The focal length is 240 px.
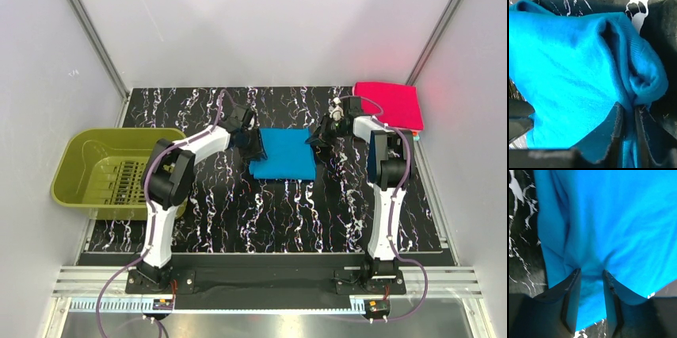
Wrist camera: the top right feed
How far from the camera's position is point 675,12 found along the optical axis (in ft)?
0.33

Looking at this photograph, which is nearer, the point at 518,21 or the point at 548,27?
the point at 548,27

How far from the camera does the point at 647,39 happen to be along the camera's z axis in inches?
4.89

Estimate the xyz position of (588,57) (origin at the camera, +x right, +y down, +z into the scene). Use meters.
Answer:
(-0.002, -0.016, 0.142)

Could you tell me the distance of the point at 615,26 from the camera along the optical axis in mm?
124

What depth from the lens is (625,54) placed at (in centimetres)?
12.5

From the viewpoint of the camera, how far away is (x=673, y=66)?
0.12 m

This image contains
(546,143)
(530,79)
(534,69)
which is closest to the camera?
(534,69)

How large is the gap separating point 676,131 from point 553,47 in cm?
10.5

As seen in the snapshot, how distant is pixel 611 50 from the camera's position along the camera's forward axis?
131 mm

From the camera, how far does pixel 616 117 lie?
119mm

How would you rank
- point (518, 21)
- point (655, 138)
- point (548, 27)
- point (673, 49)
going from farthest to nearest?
1. point (518, 21)
2. point (548, 27)
3. point (673, 49)
4. point (655, 138)

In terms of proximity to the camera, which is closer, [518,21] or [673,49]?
[673,49]

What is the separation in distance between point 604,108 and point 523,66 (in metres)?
0.13

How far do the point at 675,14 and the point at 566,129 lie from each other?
154 mm

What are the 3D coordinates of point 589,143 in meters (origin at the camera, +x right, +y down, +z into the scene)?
(-0.001, 0.021, 0.085)

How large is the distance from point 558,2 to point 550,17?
24 millimetres

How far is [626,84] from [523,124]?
184 millimetres

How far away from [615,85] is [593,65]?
21mm

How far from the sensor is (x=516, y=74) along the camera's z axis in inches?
10.06

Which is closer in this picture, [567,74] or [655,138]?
[655,138]

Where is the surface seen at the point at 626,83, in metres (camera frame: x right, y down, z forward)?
(0.018, 0.000, 0.129)

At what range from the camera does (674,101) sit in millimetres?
125
